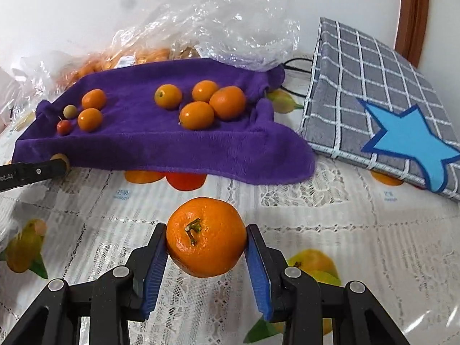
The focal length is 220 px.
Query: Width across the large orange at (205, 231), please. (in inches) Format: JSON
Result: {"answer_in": 1.5}
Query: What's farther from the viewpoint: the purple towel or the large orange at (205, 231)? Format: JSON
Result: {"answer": "purple towel"}
